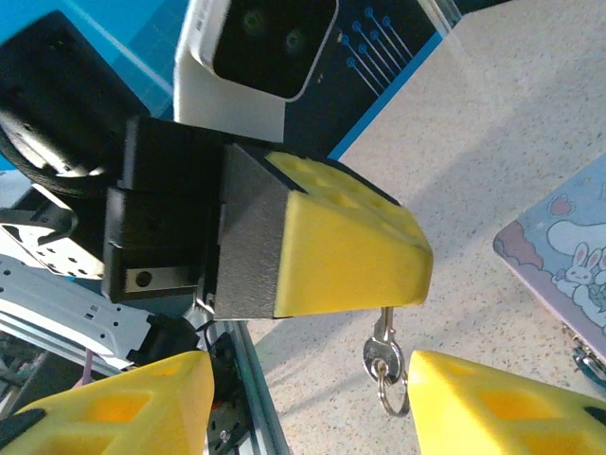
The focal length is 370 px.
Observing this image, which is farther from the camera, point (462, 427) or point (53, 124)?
point (53, 124)

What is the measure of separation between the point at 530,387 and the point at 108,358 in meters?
0.464

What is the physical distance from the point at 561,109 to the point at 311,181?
1.364 ft

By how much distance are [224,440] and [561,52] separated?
0.634 m

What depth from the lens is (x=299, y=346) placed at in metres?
0.474

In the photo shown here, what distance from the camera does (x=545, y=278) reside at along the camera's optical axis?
0.735 ft

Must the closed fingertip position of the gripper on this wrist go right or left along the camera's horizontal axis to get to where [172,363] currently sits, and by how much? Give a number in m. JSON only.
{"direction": "left", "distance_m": 0.032}

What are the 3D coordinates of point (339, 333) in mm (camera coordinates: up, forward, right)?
(-120, 437, 41)

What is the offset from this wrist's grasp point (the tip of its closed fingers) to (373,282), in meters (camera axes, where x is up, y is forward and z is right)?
(0.021, 0.003, 0.016)

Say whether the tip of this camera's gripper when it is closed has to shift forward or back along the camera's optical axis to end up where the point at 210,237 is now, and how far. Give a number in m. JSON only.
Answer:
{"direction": "forward", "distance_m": 0.044}

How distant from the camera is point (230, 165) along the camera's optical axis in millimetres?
119

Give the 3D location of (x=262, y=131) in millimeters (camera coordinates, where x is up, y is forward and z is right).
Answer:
(43, 161, -18)

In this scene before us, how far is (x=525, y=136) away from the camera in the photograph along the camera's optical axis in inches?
16.28

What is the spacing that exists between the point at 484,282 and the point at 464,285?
0.019m

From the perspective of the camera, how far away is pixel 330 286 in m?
0.097

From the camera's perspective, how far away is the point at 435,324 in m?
0.350

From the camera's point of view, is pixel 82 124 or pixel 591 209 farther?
pixel 591 209

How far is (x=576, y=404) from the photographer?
6.4 centimetres

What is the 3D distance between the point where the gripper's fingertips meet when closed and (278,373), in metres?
0.405

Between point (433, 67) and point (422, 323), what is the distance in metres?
0.525

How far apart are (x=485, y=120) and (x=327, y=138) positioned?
379 millimetres

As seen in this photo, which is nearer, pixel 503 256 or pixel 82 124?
pixel 82 124

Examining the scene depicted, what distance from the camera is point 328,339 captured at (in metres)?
0.443

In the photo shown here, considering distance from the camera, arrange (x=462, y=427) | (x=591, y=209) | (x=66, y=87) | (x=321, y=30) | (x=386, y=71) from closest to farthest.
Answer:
(x=462, y=427) → (x=321, y=30) → (x=66, y=87) → (x=591, y=209) → (x=386, y=71)

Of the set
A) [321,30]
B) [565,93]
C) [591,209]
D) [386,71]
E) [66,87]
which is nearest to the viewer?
[321,30]

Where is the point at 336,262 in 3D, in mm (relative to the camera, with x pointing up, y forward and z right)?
(-8, 96, 8)

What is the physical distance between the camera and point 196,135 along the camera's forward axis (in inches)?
4.98
